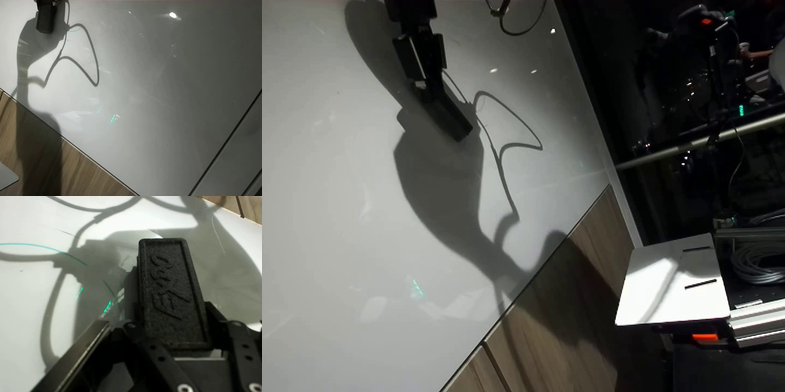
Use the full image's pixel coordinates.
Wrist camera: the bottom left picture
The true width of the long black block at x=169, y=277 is 0.051 meters.
